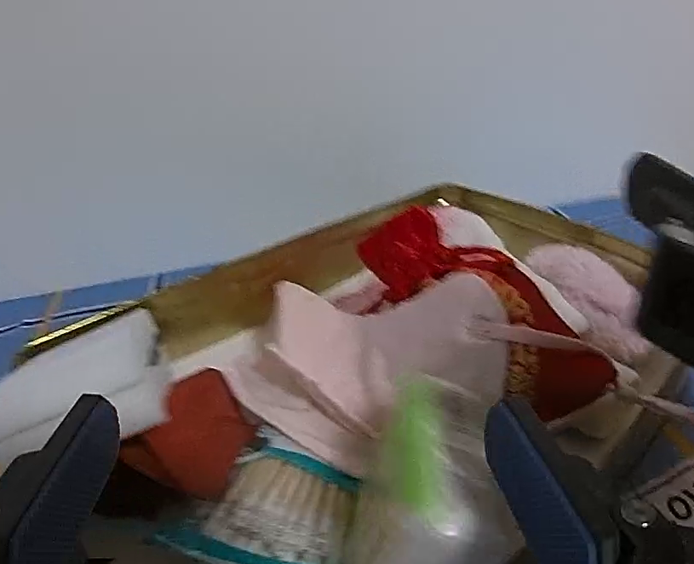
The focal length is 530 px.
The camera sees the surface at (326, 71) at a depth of 0.36m.
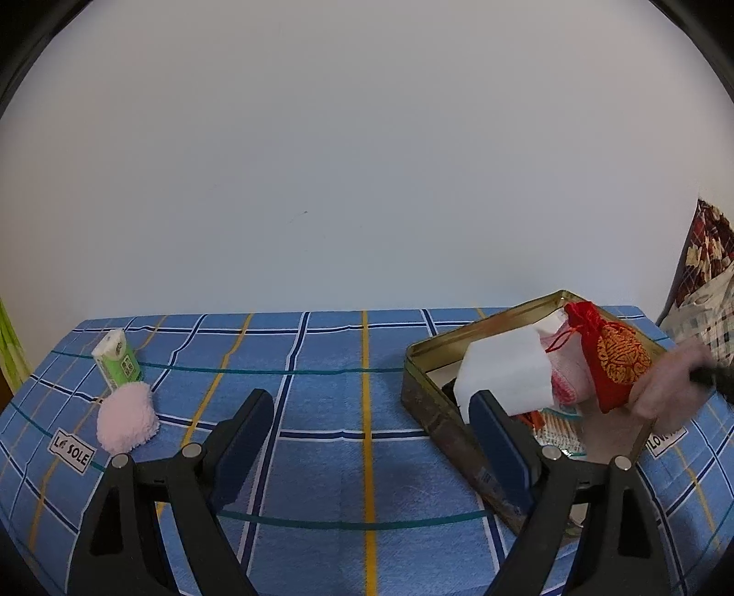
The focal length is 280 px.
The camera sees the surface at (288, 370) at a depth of 0.28m.
